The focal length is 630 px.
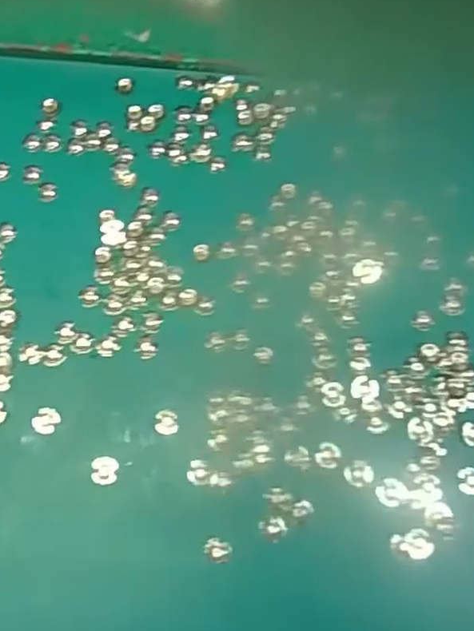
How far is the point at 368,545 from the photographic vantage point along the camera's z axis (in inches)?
10.98

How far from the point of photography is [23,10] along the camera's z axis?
0.32m

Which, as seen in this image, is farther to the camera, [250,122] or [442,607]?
[250,122]

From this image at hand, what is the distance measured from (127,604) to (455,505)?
144mm

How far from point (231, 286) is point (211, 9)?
0.16 meters

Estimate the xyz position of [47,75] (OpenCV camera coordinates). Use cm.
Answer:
(-10.0, -12.7, 31.8)

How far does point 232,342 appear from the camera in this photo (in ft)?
0.97

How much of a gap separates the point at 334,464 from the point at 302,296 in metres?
0.08

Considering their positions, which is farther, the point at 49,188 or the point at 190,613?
the point at 49,188

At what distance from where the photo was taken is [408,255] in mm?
306

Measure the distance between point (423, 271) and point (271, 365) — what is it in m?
0.09

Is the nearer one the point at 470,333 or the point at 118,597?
the point at 118,597

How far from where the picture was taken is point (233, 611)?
10.70 inches

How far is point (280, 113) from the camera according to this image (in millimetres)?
323

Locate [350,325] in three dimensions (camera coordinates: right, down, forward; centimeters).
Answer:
(5.2, 0.4, 29.9)

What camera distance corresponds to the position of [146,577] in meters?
0.27

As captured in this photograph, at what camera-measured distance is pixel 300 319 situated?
0.977ft

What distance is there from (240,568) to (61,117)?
23.2 centimetres

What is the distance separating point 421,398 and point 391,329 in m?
0.03

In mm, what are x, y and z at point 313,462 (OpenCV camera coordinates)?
(33, 63, 284)

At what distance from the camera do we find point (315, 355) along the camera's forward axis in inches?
11.61
